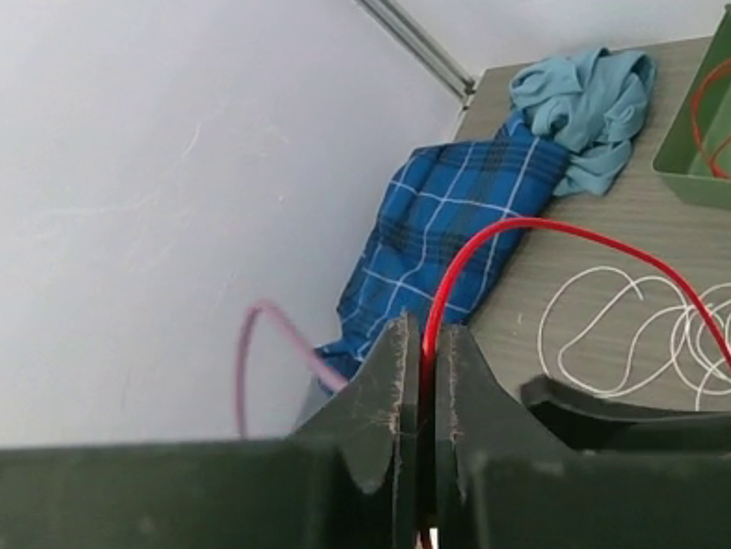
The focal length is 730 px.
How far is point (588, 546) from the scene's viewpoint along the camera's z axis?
0.031 metres

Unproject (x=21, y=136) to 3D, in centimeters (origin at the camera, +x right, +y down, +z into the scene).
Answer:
(-34.7, -14.1, 77.5)

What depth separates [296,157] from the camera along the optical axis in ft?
3.151

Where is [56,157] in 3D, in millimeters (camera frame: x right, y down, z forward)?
(-321, -124, 796)

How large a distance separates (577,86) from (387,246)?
0.989 ft

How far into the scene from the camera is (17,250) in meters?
0.787

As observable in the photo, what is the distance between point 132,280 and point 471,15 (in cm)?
53.8

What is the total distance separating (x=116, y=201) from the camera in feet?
2.744

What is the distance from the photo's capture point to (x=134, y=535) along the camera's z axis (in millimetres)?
34

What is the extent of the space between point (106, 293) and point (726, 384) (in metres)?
0.645

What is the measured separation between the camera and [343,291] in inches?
40.30

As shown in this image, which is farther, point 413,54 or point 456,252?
point 413,54

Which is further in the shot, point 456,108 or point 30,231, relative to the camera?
point 456,108

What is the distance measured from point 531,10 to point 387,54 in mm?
227

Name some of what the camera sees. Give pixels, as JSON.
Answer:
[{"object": "red cable", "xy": [475, 241]}]

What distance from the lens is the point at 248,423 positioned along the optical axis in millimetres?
962

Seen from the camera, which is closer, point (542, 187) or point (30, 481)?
point (30, 481)

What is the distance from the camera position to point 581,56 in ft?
2.615
